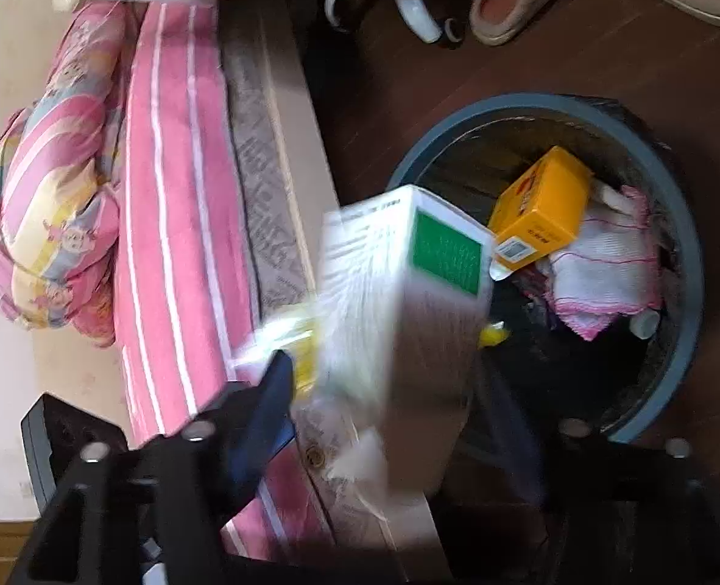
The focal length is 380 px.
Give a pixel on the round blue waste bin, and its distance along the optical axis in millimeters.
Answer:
(689, 264), 150 millimeters

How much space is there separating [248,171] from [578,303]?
466mm

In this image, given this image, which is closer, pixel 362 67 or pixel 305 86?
pixel 305 86

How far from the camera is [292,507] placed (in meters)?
0.385

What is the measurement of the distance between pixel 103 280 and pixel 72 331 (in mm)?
1164

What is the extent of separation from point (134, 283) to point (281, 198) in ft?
0.820

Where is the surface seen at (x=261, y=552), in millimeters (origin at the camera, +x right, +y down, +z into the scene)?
(-120, 307, 354)

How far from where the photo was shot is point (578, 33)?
1.257 feet

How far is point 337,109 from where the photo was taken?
820mm

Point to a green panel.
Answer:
(447, 251)

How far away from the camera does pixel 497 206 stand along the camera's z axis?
35.7 centimetres

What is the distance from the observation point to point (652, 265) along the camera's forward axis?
0.787ft

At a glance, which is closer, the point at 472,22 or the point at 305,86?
the point at 472,22

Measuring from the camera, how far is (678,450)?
0.193 feet

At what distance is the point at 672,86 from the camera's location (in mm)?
302

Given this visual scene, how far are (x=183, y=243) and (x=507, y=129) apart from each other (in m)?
0.395

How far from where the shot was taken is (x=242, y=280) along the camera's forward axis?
0.459 metres

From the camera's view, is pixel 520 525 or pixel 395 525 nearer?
pixel 395 525

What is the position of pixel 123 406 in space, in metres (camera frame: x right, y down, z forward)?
(-1.322, 0.657, 1.734)
